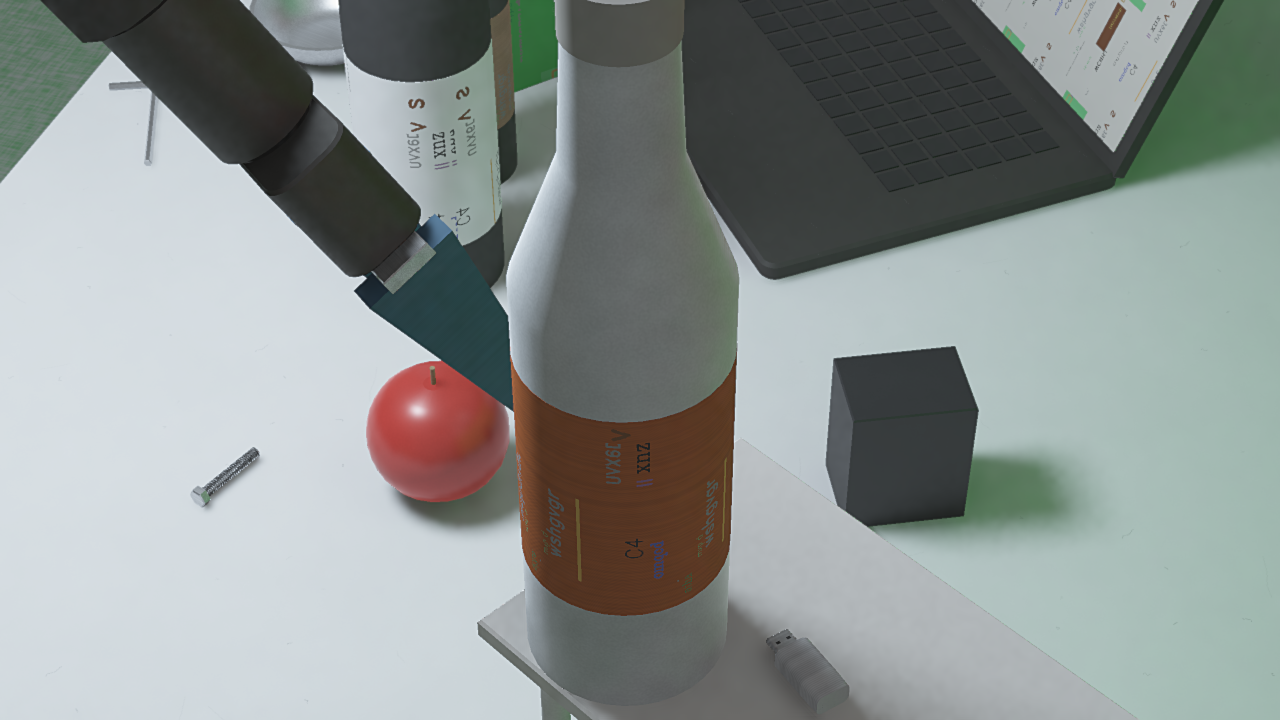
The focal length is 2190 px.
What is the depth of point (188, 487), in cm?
109.7
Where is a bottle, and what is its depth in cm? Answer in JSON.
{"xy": [623, 372], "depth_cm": 54.5}
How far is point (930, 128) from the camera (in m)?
1.292
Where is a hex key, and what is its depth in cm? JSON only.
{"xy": [150, 118], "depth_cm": 131.7}
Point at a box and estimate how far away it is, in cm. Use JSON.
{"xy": [901, 435], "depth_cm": 103.4}
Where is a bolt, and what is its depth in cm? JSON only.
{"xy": [223, 478], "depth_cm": 109.2}
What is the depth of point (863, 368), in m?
1.050
